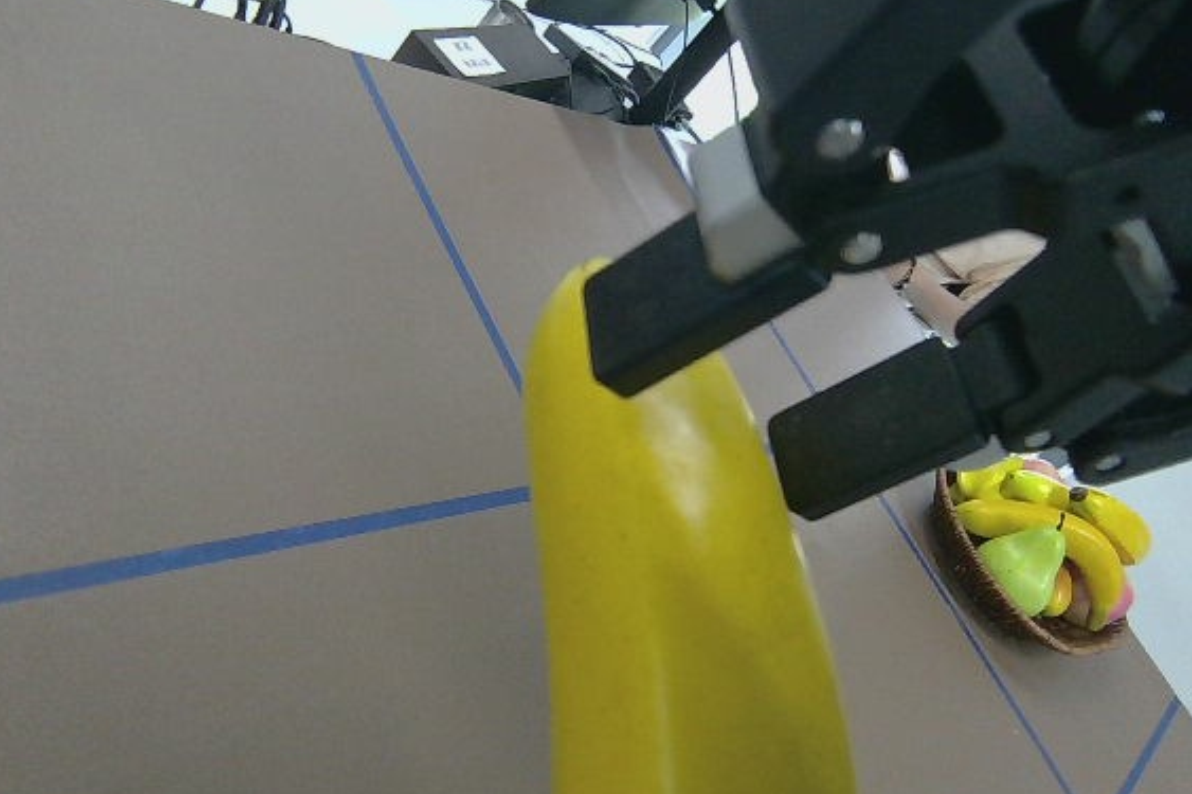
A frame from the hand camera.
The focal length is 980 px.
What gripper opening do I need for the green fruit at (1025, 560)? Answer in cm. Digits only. 8.1
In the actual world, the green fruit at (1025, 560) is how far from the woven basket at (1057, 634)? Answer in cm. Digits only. 11.4
